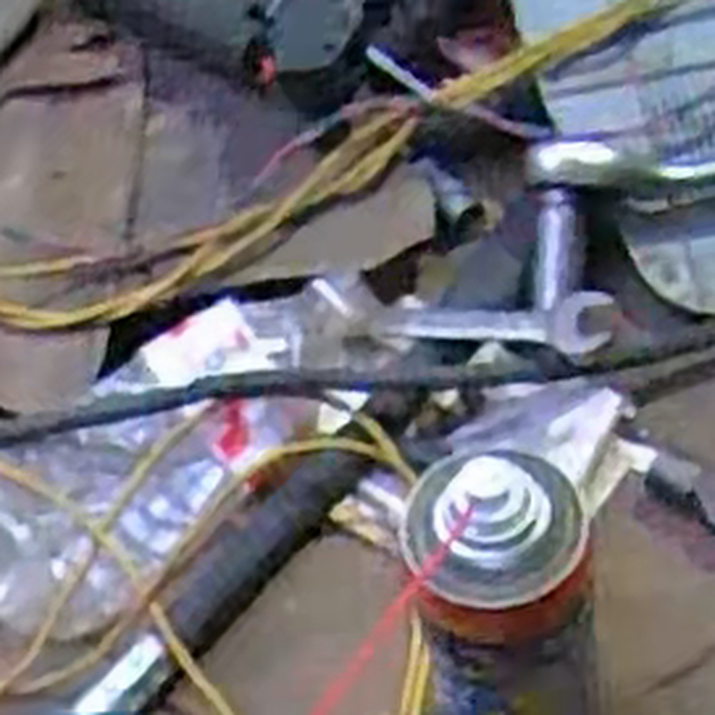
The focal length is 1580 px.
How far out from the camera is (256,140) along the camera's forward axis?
79.5 centimetres

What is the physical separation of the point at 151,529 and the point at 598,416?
21.0 cm

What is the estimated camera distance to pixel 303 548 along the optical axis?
721 mm

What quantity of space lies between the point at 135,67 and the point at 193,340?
0.577 ft

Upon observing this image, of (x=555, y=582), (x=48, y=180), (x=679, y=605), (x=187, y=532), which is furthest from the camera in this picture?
(x=48, y=180)

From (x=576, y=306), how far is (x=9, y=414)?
26.8 cm

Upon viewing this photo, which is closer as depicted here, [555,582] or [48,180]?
[555,582]

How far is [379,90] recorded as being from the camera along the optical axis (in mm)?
807

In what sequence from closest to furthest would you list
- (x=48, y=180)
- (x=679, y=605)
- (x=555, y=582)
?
1. (x=555, y=582)
2. (x=679, y=605)
3. (x=48, y=180)

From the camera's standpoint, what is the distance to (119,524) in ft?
2.349

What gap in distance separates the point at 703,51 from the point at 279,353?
257mm

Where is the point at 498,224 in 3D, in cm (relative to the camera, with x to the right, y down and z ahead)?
(7.0, -6.6, 78.1)

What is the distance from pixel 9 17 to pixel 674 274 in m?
0.359

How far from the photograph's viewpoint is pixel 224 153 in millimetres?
804

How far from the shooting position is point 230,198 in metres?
0.775

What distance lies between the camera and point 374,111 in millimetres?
778

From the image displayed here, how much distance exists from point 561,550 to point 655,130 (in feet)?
1.059

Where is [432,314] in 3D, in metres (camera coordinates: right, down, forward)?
(0.035, -0.020, 0.739)

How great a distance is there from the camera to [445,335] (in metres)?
0.727

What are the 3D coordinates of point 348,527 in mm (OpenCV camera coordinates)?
(-4, 77, 720)

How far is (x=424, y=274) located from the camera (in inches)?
31.00

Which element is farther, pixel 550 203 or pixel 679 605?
pixel 550 203
